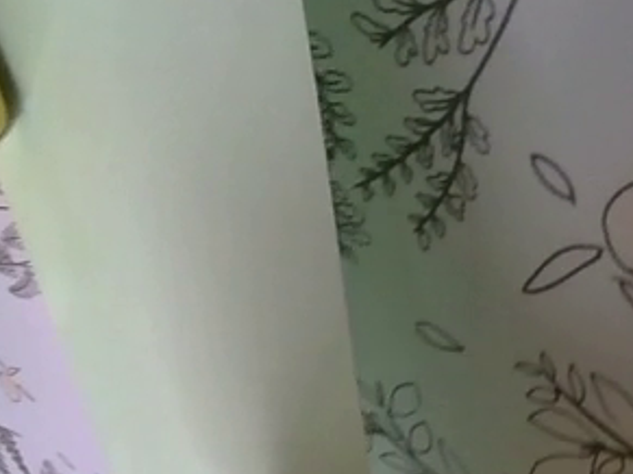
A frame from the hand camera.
point (x=351, y=1) depth from viewpoint: 8 cm
less depth (point (x=57, y=190) vs point (x=188, y=218)): Point (x=188, y=218)
point (x=394, y=42) depth estimate: 8 cm
point (x=405, y=96) observed depth: 8 cm
camera range to point (x=188, y=35): 9 cm
range point (x=351, y=1) to point (x=188, y=218): 4 cm
